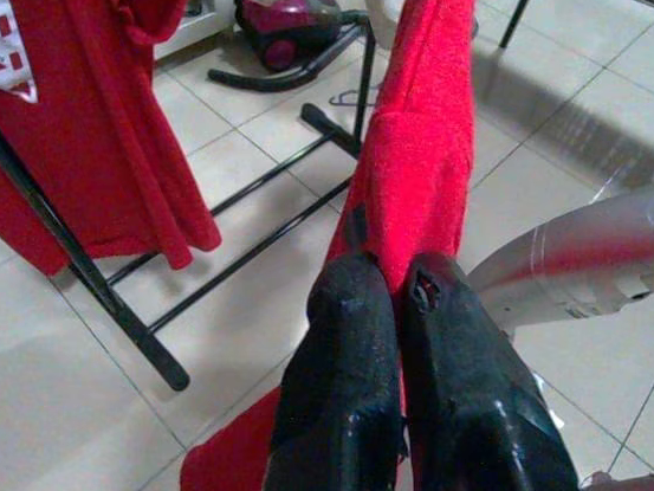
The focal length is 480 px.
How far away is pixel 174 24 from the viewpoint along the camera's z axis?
476 mm

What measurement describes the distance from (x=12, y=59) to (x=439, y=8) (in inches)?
21.76

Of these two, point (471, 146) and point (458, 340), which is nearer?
point (458, 340)

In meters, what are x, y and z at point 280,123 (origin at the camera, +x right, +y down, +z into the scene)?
(-0.119, -0.313, 1.235)

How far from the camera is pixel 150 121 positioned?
22.80 inches

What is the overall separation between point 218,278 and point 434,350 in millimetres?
917

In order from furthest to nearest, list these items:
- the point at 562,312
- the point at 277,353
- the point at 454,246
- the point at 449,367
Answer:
1. the point at 277,353
2. the point at 562,312
3. the point at 454,246
4. the point at 449,367

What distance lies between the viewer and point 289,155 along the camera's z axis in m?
1.180

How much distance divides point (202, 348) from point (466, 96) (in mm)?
845

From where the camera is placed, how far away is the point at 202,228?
2.525 ft

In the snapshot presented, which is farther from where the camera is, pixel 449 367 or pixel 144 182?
pixel 144 182

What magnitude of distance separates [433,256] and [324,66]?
140.2 cm

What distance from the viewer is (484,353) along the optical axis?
0.064 metres

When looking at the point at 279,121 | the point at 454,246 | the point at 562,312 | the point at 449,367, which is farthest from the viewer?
the point at 279,121

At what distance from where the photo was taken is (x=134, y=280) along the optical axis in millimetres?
959

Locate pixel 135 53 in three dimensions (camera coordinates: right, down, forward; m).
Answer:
(-0.204, -0.204, 0.512)

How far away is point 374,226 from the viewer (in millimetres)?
93

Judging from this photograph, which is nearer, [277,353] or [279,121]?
[277,353]

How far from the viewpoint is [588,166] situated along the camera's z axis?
4.284 ft

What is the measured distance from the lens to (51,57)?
0.518m

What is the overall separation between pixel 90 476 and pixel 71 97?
59.0 cm

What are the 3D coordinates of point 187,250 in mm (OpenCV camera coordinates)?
(-231, 8, 804)

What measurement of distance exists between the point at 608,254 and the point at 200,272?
76.4 centimetres
